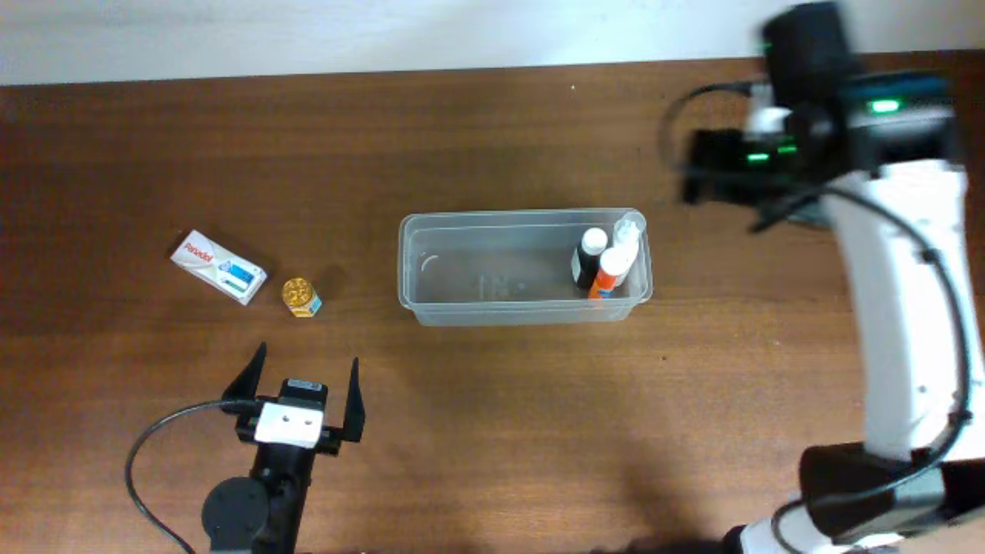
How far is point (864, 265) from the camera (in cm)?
45.1
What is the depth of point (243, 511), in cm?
59.5
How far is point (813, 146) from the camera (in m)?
0.455
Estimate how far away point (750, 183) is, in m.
0.605
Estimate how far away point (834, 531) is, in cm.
47.2
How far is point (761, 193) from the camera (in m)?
0.597
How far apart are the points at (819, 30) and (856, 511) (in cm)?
32.7
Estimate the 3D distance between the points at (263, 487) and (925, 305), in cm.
51.8
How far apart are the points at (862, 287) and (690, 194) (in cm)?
21.1
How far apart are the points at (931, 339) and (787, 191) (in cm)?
18.6
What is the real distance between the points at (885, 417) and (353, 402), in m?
0.486
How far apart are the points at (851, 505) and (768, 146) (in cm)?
27.5
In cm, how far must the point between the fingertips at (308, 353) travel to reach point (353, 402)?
8.4
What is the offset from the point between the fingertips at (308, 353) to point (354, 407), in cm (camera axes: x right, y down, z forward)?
5.9, 5.0, -4.4
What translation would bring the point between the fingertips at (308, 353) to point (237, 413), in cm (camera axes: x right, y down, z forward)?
-5.8, 5.5, -5.3
